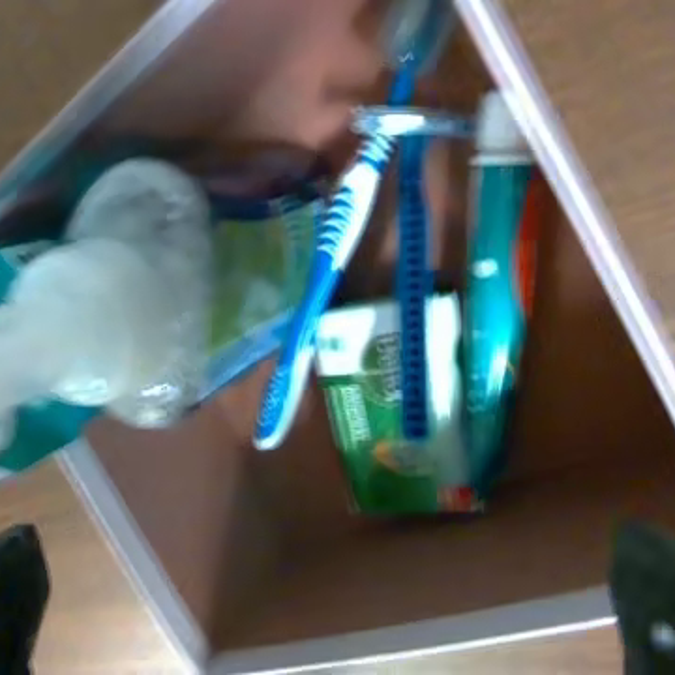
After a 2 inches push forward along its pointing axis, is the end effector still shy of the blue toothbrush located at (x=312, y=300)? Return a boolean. True
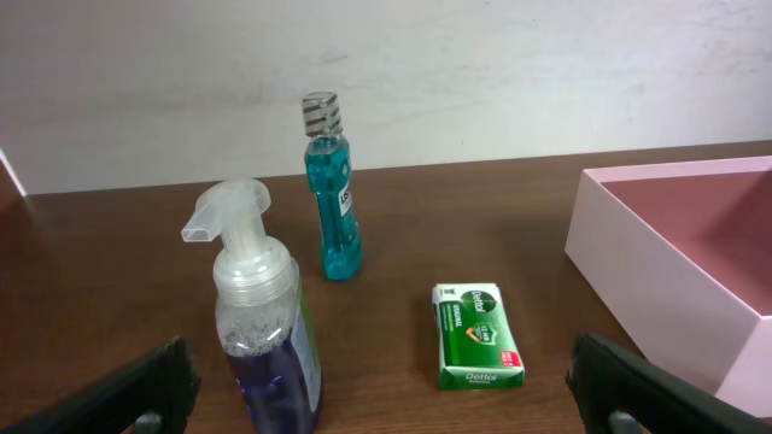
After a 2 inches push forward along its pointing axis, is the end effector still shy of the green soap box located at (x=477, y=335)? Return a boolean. True
